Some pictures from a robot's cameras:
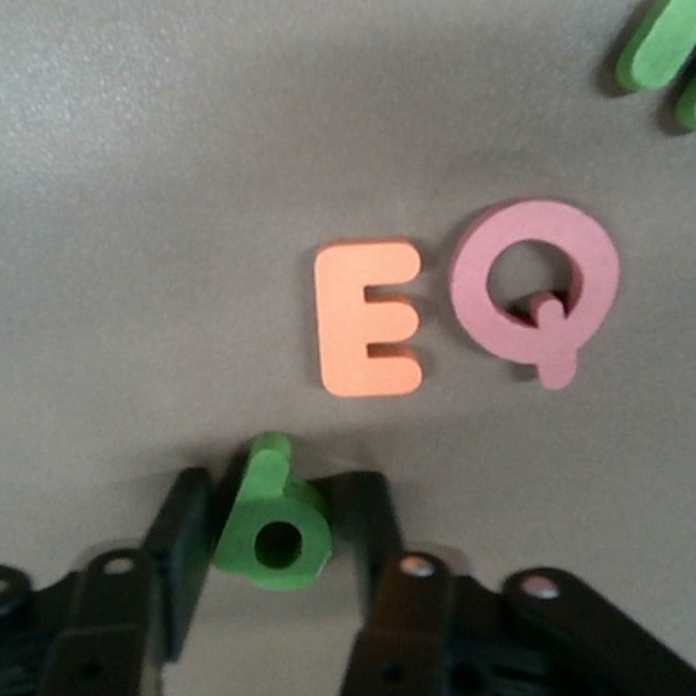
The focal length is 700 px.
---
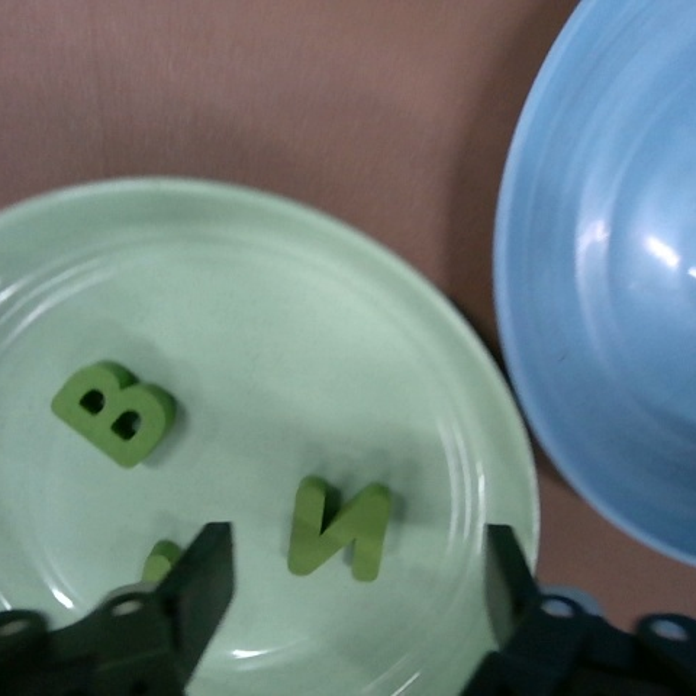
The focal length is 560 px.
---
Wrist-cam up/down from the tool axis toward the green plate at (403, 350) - up
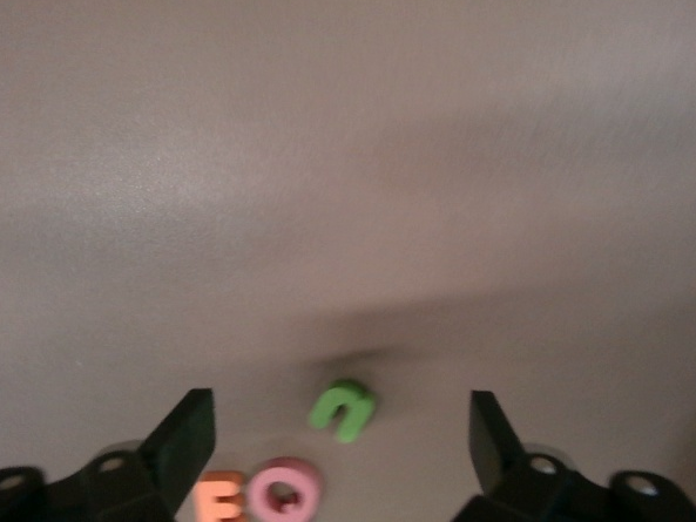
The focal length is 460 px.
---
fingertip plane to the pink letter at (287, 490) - 0.054 metres
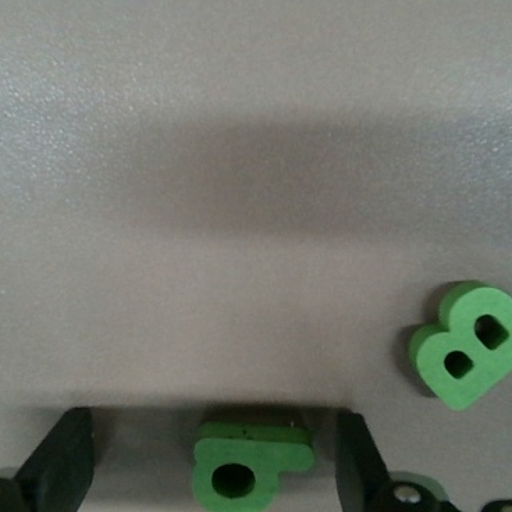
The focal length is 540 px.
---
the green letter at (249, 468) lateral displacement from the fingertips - 0.011 metres right
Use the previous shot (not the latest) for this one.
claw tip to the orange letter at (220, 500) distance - 0.105 metres
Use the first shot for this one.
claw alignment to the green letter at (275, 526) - 0.001 metres left, then 0.007 metres up
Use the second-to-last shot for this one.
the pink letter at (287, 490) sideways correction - 0.031 metres left
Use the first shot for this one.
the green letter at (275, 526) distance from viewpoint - 0.154 metres
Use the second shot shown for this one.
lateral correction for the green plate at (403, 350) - 0.013 metres right
